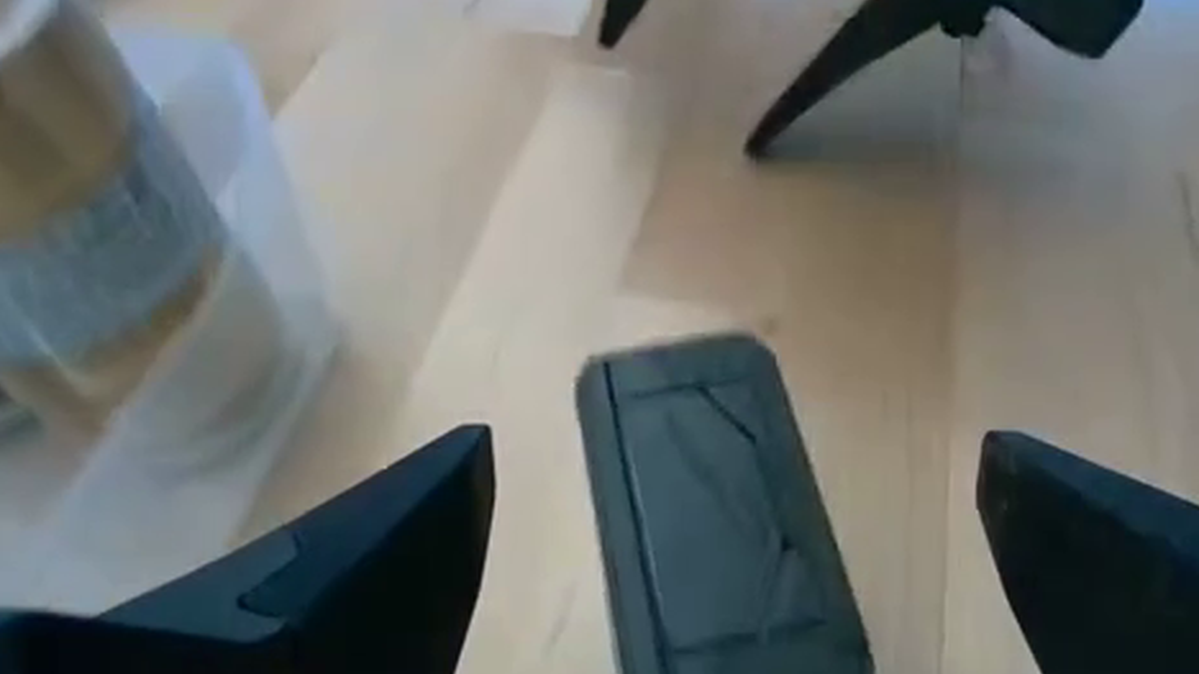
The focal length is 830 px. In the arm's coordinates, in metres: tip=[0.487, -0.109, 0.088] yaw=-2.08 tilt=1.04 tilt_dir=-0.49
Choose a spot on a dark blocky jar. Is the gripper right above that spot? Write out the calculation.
Dark blocky jar: pixel (716, 531)
Spot straight below the gripper: (716, 478)
Offset right in the image: about -0.001 m
Offset up in the image: about -0.007 m
Image right, in the arm's axes = (cos(yaw), sin(yaw)) = (cos(-2.08), sin(-2.08)) = (-0.487, -0.873)
Image up, in the arm's axes = (-sin(yaw), cos(yaw)) = (0.873, -0.487)
Move = offset right * image right + offset up * image up = -0.001 * (-0.487, -0.873) + (-0.007) * (0.873, -0.487) = (-0.006, 0.004) m
Goal = tip + move = (0.487, -0.109) + (-0.006, 0.004) = (0.481, -0.105) m
Length of the move = sqrt((-0.006)^2 + 0.004^2) = 0.007 m
Lined up (within 0.02 m)? 0.007 < 0.02, so yes
